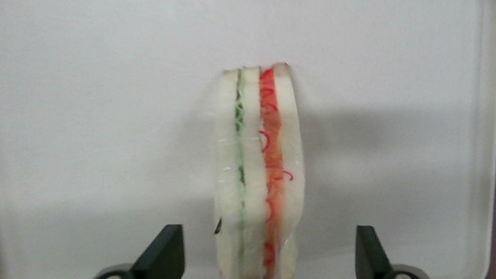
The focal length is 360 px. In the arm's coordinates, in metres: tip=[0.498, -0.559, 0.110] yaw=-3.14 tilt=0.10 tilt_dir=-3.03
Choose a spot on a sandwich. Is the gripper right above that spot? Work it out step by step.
Sandwich: pixel (257, 182)
Spot straight below the gripper: (269, 207)
Error right in the image ~ -0.006 m
Error up in the image ~ 0.013 m
Image right, in the arm's axes = (cos(yaw), sin(yaw)) = (cos(-3.14), sin(-3.14)) = (-1.000, -0.002)
Image up, in the arm's axes = (-sin(yaw), cos(yaw)) = (0.002, -1.000)
Move = error right * image right + error up * image up = -0.006 * (-1.000, -0.002) + 0.013 * (0.002, -1.000) = (0.006, -0.013) m
Target = tip + move = (0.498, -0.559) + (0.006, -0.013) = (0.504, -0.572) m
Length of the move = sqrt(0.006**2 + (-0.013)**2) = 0.014 m
Lined up (within 0.02 m)? 0.014 < 0.02, so yes
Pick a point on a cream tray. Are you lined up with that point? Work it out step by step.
Cream tray: pixel (111, 80)
Spot straight below the gripper: (269, 207)
Error right in the image ~ -0.104 m
Error up in the image ~ 0.068 m
Image right, in the arm's axes = (cos(yaw), sin(yaw)) = (cos(-3.14), sin(-3.14)) = (-1.000, -0.002)
Image up, in the arm's axes = (-sin(yaw), cos(yaw)) = (0.002, -1.000)
Move = error right * image right + error up * image up = -0.104 * (-1.000, -0.002) + 0.068 * (0.002, -1.000) = (0.104, -0.068) m
Target = tip + move = (0.498, -0.559) + (0.104, -0.068) = (0.602, -0.627) m
Length of the move = sqrt(0.104**2 + (-0.068)**2) = 0.124 m
Lined up (within 0.02 m)? 0.124 >= 0.02, so no
